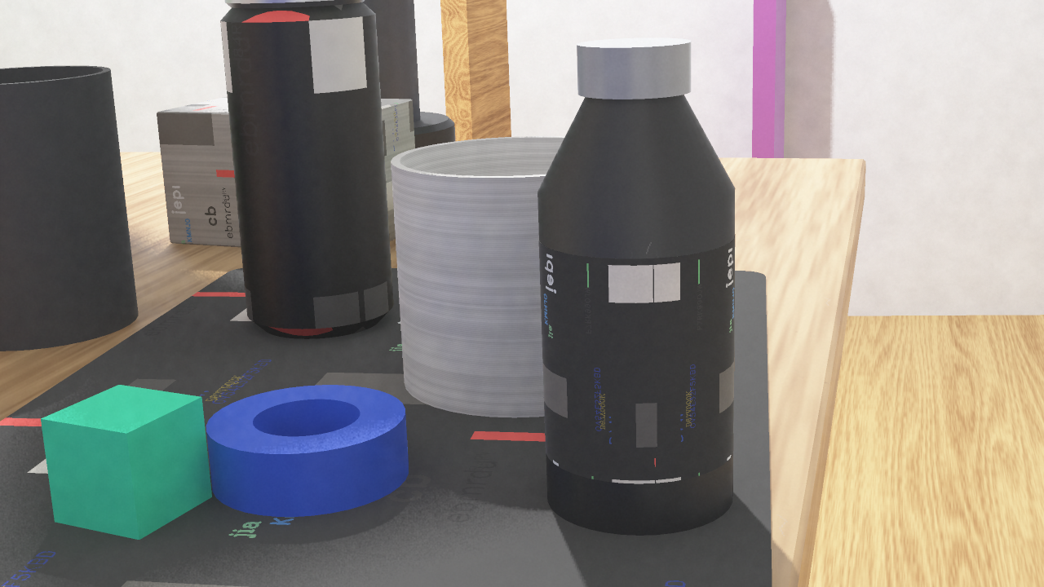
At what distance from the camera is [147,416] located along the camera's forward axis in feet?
1.22

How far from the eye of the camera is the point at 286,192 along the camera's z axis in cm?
52.7

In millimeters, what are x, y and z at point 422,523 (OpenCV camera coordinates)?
(-27, 64, 372)

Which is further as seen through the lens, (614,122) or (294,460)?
(294,460)

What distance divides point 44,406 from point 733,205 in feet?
0.87

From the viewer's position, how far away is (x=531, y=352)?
44.5 cm

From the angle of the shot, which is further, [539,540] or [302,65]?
[302,65]

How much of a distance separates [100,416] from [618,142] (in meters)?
0.16

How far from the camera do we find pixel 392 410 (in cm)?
40.6

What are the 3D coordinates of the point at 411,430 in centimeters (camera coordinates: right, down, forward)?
(-3.6, 4.5, 44.3)

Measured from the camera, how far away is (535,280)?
0.44 metres

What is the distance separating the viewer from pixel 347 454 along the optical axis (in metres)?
0.38

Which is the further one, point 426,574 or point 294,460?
point 294,460

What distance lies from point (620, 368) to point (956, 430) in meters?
2.35

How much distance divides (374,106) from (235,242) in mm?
212

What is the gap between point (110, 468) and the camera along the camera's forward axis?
36.6cm

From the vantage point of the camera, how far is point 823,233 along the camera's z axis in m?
0.71
